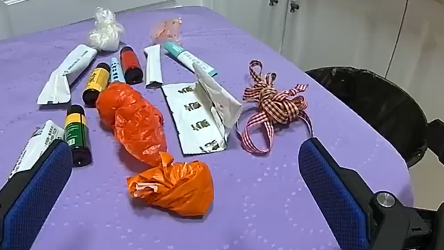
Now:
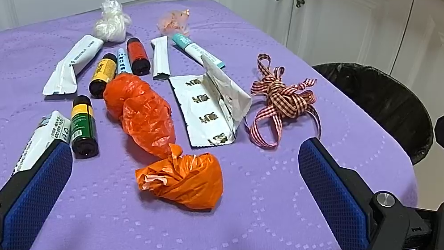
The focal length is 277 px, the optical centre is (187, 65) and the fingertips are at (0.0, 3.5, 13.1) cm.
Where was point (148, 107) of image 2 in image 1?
[138, 115]
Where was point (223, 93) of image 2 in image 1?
[214, 100]
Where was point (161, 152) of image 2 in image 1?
[152, 160]
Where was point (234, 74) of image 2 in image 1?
[226, 82]
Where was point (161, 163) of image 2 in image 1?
[151, 171]
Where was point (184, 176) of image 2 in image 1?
[175, 183]
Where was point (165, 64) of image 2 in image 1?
[157, 72]
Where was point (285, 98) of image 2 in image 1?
[277, 104]
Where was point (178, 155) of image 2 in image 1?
[169, 163]
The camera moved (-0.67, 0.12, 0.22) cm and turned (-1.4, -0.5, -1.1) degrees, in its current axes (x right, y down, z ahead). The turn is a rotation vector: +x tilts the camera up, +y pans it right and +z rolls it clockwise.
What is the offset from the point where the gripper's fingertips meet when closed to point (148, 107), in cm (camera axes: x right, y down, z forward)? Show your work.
In image 1: (138, 115)
Lens distortion: small
Corrected for the turn = (138, 115) rotated by (1.4, 0.5, 1.1) degrees = (140, 107)
Disparity in x = 140 - 148 = -8 px, too small to triangulate
Estimated depth ≈ 22.2 cm
Right of the camera = (x - centre x) × depth / focal length = (148 - 187) × 22.2 / 277 = -3.1 cm
Down from the camera = (y - centre y) × depth / focal length = (107 - 65) × 22.2 / 277 = 3.4 cm
From the fingertips = (right, down, depth) - fingertips = (-3.1, 3.4, 22.2) - (0.0, 3.5, 13.1) = (-3.1, -0.1, 9.1) cm
Between the fingers? no
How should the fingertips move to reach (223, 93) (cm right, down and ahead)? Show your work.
In image 1: (214, 100)
Lens distortion: small
Corrected for the turn = (214, 100) rotated by (1.4, 0.5, 1.1) degrees = (216, 94)
Disparity in x = 216 - 223 = -7 px, too small to triangulate
Estimated depth ≈ 26.5 cm
Right of the camera = (x - centre x) × depth / focal length = (223 - 187) × 26.5 / 277 = 3.4 cm
Down from the camera = (y - centre y) × depth / focal length = (93 - 65) × 26.5 / 277 = 2.7 cm
From the fingertips = (right, down, depth) - fingertips = (3.4, 2.7, 26.5) - (0.0, 3.5, 13.1) = (3.4, -0.8, 13.4) cm
Between the fingers? no
